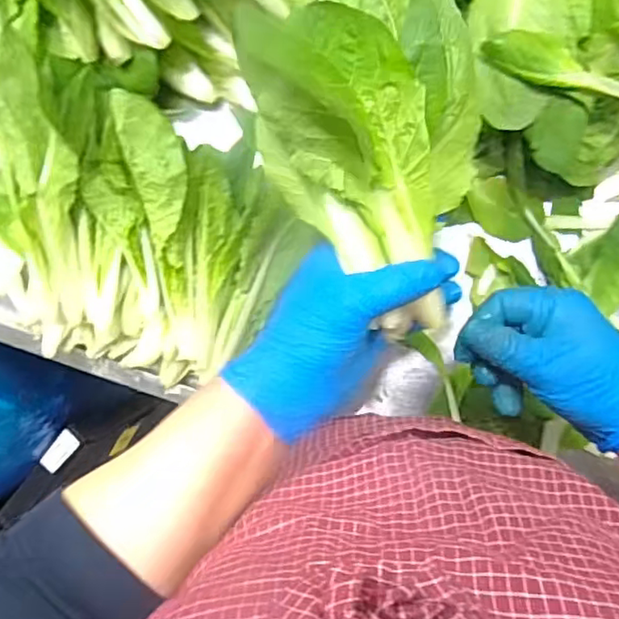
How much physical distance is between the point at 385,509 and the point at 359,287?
0.413 feet

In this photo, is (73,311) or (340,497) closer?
(340,497)

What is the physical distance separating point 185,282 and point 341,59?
24.3 centimetres

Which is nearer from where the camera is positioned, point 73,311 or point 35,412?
point 73,311

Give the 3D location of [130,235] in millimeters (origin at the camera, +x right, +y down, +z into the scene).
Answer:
(-147, -60, 510)

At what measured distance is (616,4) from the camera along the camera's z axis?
42.1cm

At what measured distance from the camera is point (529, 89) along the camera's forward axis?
439 mm

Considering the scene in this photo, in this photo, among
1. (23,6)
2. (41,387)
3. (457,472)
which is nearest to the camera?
(457,472)

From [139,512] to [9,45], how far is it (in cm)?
35.7

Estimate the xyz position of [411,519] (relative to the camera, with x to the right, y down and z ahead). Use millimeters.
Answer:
(49, 102, 291)

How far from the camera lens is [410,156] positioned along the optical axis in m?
0.33

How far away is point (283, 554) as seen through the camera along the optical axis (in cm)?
24.7

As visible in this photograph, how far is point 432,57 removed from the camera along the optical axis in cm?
32.1

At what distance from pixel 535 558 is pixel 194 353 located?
14.52 inches

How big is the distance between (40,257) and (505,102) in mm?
396

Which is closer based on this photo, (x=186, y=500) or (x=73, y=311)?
(x=186, y=500)

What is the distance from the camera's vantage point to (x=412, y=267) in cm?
35.3

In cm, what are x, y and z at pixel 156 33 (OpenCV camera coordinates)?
(-12.3, -22.2, 51.0)

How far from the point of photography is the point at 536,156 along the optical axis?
455 millimetres

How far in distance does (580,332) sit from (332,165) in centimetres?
17.5

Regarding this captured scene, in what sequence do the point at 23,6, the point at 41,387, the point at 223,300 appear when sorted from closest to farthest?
the point at 223,300, the point at 23,6, the point at 41,387

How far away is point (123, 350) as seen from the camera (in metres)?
0.58

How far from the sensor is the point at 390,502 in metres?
0.31
